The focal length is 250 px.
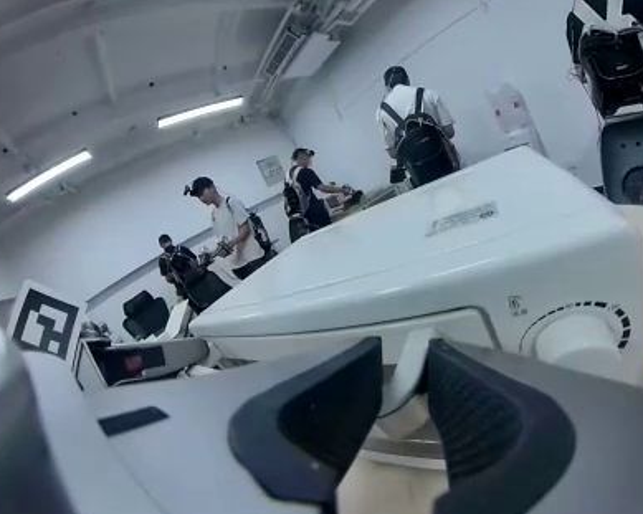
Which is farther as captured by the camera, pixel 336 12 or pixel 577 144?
pixel 336 12

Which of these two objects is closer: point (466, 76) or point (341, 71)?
point (466, 76)

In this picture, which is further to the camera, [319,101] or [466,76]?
[319,101]

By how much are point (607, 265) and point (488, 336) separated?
0.062 m

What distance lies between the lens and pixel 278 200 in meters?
4.779

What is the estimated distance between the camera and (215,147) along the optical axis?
4.359 metres

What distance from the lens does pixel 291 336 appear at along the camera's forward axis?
0.623 feet

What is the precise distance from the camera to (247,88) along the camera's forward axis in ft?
11.688

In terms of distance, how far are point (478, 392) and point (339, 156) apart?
422.5 centimetres

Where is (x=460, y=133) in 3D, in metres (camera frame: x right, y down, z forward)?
(1.423, -1.326, 2.154)

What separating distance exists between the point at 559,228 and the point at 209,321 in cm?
31.5

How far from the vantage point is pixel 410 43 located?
80.51 inches

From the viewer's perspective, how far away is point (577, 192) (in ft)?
0.251

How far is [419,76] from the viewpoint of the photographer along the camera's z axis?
218.5cm

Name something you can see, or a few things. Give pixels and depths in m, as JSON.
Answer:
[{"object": "control knob", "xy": [581, 333], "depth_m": 0.064}, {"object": "post", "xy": [402, 382], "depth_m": 0.103}]

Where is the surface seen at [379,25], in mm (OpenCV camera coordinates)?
(488, -2750, 2196)

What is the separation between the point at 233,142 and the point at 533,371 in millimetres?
5179

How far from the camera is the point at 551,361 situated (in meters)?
0.073
